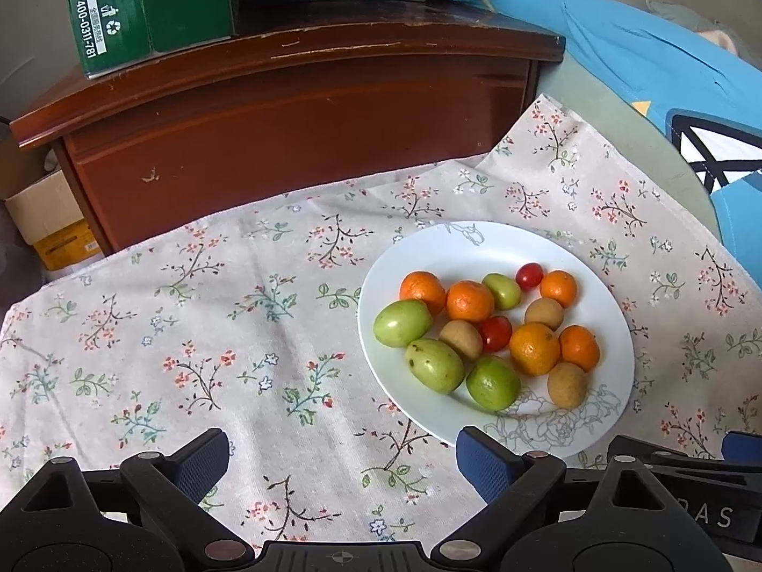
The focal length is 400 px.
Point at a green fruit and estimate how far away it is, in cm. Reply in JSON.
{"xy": [430, 359], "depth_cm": 22.1}
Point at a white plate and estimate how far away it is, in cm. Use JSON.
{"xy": [454, 250], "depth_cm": 30.7}
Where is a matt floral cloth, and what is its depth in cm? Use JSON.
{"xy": [224, 320], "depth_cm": 28.1}
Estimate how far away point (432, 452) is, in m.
0.222
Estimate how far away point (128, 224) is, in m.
0.312
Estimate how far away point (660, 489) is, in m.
0.067
